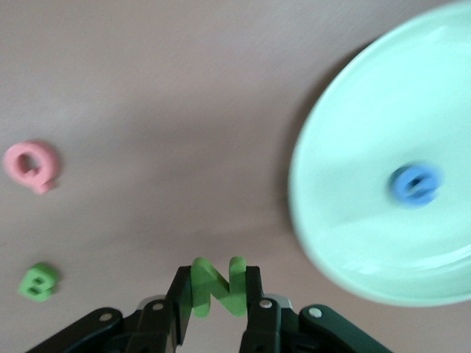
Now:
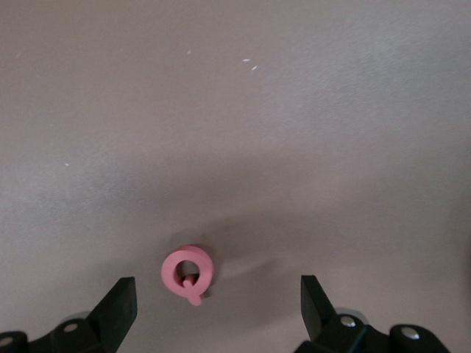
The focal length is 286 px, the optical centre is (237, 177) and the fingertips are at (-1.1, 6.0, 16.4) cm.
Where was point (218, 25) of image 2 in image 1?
out of view
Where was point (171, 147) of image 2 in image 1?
out of view
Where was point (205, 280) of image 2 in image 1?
[45, 174]
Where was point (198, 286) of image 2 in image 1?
[38, 178]
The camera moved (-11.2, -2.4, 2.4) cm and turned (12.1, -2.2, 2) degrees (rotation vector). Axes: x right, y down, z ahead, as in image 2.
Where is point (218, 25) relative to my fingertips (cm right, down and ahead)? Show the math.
In image 1: out of view, so can't triangulate
Depth by eye ≈ 17.1 cm
Right of the camera = (x − centre x) × depth ÷ focal length = (218 − 237) × 17.1 ÷ 286 = -1.1 cm
Down from the camera = (y − centre y) × depth ÷ focal length = (25 − 177) × 17.1 ÷ 286 = -9.1 cm
Offset = (right, down, depth) − fingertips = (-1.1, -9.1, 17.1) − (-1.1, 6.0, 16.4) = (0.0, -15.1, 0.7) cm
Between the fingers? no
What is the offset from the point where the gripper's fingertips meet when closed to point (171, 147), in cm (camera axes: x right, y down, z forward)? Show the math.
In image 1: out of view, so can't triangulate
Depth by eye ≈ 18.3 cm
Right of the camera = (x − centre x) × depth ÷ focal length = (171 − 237) × 18.3 ÷ 286 = -4.2 cm
Down from the camera = (y − centre y) × depth ÷ focal length = (147 − 177) × 18.3 ÷ 286 = -1.9 cm
Offset = (right, down, depth) − fingertips = (-4.2, -1.9, 18.3) − (-1.1, 6.0, 16.4) = (-3.1, -7.9, 1.9) cm
Between the fingers? no
